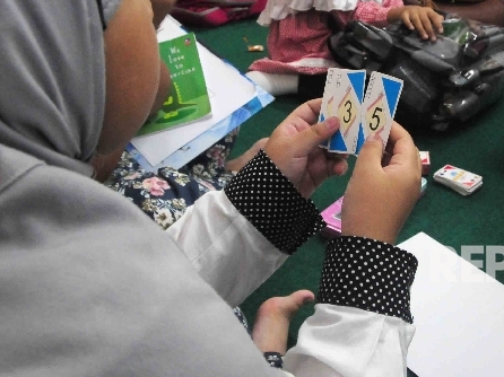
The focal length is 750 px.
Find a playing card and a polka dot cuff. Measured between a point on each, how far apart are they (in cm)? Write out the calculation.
Playing card: pixel (344, 106), depth ~ 80.7 cm
Polka dot cuff: pixel (274, 204), depth ~ 75.6 cm
Difference across the image ~ 12.1 cm
Depth difference = 80.7 - 75.6 = 5.1 cm
Distance = sqrt(difference across the image**2 + depth difference**2) = sqrt(12.1**2 + 5.1**2) = 13.1 cm
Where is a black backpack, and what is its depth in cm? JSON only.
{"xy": [434, 66], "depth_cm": 140.2}
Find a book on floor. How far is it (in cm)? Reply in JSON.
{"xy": [181, 87], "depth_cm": 111.4}
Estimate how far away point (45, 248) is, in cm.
47.2
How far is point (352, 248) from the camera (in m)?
0.629
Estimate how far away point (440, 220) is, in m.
1.213
